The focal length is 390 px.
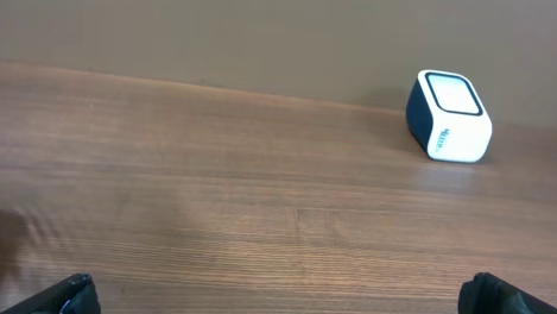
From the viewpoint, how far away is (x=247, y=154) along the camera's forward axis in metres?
0.460

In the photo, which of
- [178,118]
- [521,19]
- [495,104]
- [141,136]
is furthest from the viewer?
[495,104]

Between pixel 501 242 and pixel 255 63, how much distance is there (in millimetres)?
408

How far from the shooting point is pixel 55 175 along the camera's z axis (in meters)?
0.374

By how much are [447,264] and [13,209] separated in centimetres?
38.7

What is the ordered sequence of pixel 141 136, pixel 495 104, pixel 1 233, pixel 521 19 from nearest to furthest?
pixel 1 233
pixel 141 136
pixel 521 19
pixel 495 104

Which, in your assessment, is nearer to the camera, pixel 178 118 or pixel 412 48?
pixel 178 118

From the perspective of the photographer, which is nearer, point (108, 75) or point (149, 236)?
point (149, 236)

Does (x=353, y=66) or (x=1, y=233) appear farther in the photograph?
(x=353, y=66)

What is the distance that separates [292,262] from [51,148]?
28.2cm

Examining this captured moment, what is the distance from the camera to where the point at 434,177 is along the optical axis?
483mm

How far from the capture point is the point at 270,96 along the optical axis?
607 mm

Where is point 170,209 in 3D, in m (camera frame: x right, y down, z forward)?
(-0.100, 0.049, 0.359)

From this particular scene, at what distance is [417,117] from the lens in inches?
21.55

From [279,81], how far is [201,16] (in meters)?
0.152

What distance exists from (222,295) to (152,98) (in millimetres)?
342

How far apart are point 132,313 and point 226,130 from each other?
274 mm

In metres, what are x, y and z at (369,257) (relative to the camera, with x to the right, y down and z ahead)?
(0.083, 0.091, 0.348)

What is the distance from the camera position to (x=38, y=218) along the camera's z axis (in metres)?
0.326

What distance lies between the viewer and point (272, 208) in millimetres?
383

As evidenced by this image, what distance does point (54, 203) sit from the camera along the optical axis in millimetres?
343

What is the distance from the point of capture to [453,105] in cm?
51.6

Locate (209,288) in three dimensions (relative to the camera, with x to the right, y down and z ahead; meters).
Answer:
(-0.052, 0.100, 0.294)
